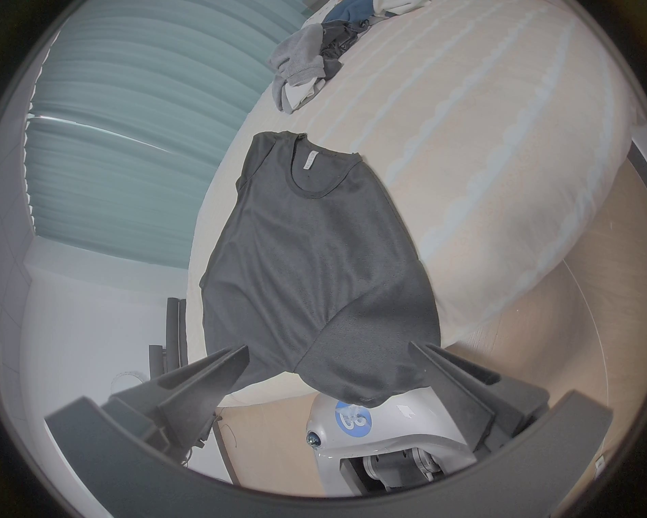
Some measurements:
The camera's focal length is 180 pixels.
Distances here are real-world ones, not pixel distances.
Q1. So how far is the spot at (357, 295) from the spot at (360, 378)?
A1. I get 8.3 centimeters.

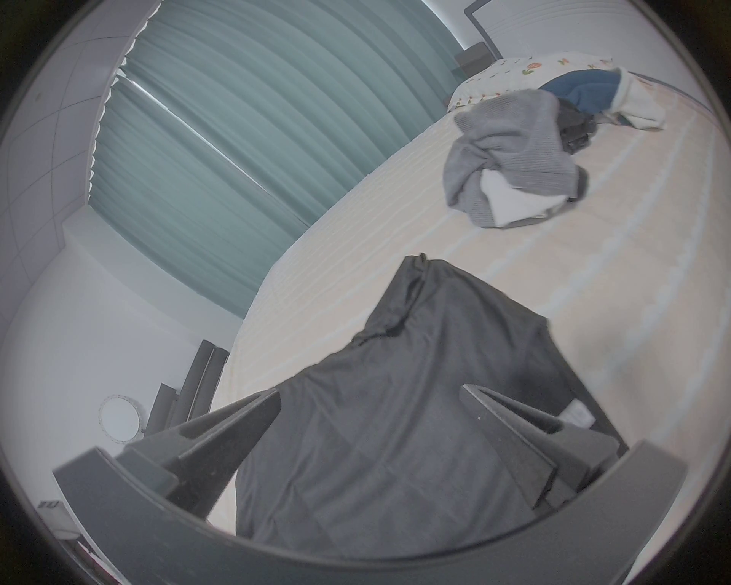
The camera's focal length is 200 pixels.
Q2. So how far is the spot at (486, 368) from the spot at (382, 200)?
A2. I get 56.5 centimeters.

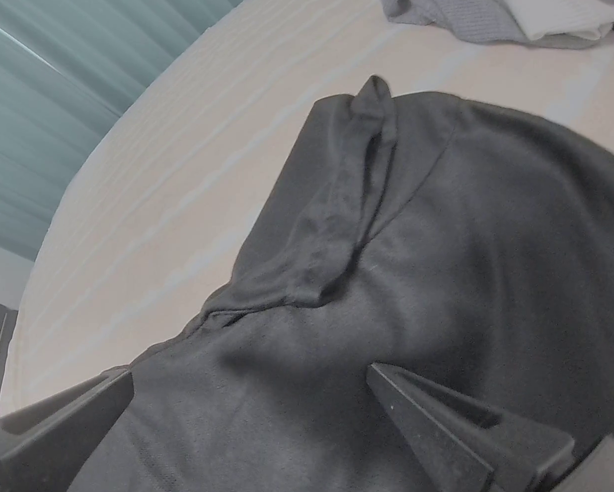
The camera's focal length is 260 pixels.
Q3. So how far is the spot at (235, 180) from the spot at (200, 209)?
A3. I get 3.8 centimeters.

